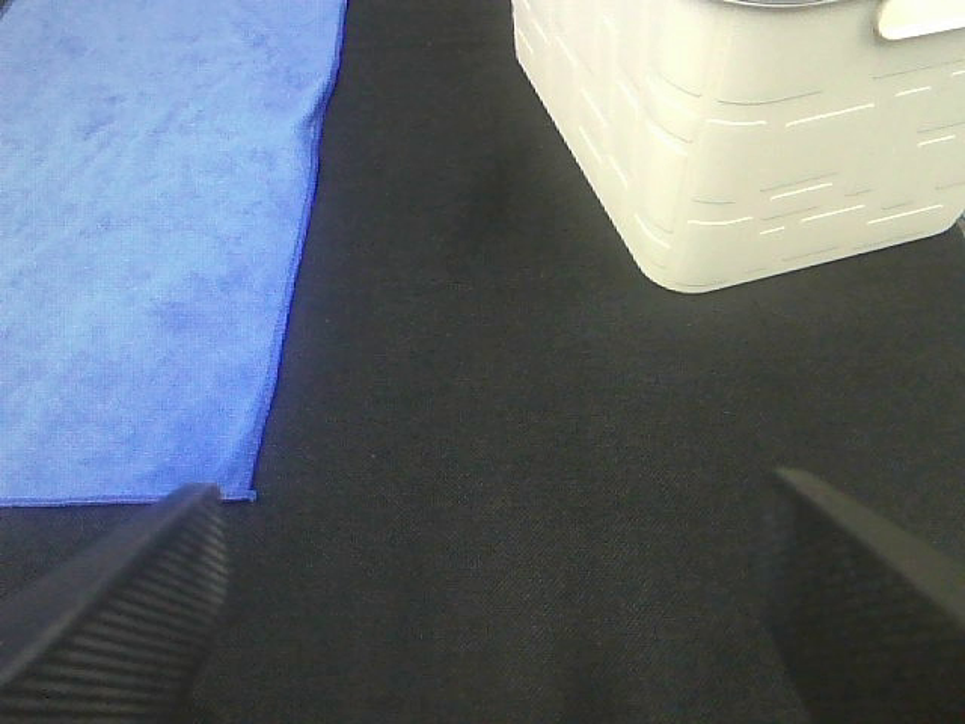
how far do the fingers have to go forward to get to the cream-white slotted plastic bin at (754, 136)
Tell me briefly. 24.7cm ahead.
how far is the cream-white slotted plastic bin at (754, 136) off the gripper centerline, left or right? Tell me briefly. Approximately 12.7cm right.
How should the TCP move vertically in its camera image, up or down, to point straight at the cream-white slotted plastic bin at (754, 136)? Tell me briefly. Needs to go up.
